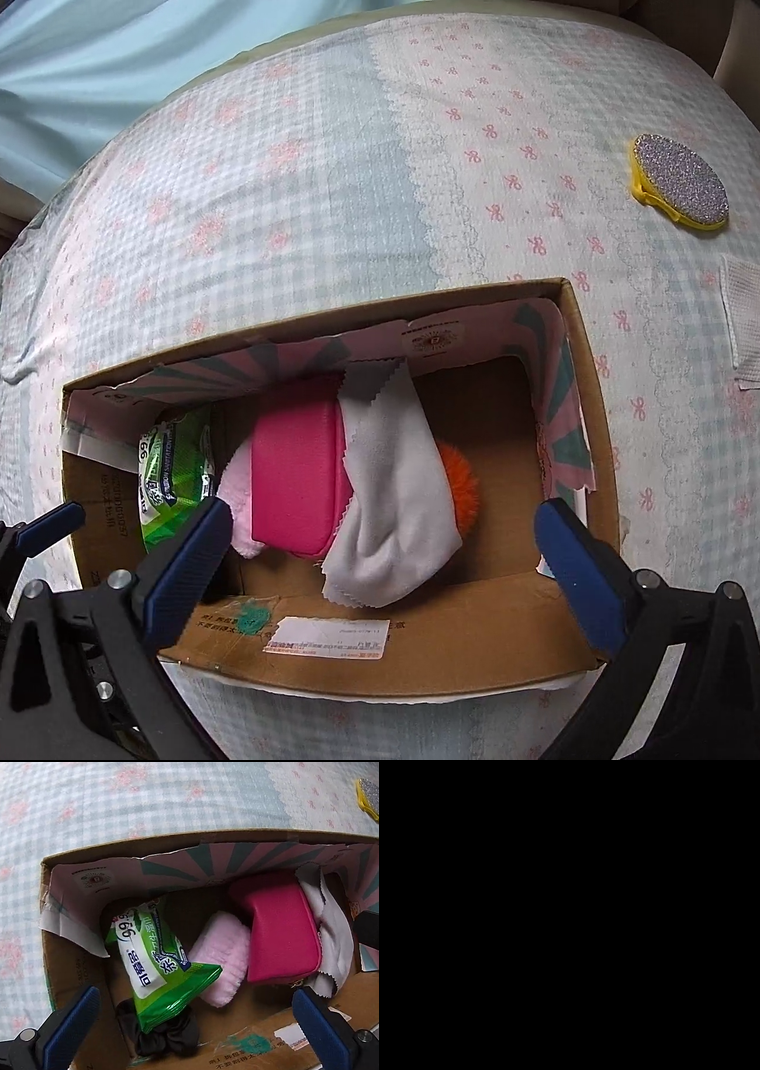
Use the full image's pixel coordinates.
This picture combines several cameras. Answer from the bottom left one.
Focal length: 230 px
Prompt: the depth at the green wipes pack at [160, 966]?
1. 8.5 centimeters
2. 15.3 centimeters
Response: 2

Prompt: For the grey cloth at [333, 932] and the surface at [67, 965], whose distance to the camera is larger?
1. the surface at [67, 965]
2. the grey cloth at [333, 932]
Response: 2

Prompt: Check whether the black scrunchie at [167, 1036] lies at a greater depth than the surface at [251, 1009].
1. Yes
2. No
Response: 2

Prompt: the camera and the magenta pouch at [282, 932] less than 10 centimeters apart?
1. Yes
2. No
Response: 2

Prompt: Is the surface at [136, 943] nearer than 7 centimeters to the camera or not?
1. No
2. Yes
Response: 1

Prompt: depth of the surface at [248, 936]
1. 19.3 centimeters
2. 8.8 centimeters
Response: 1

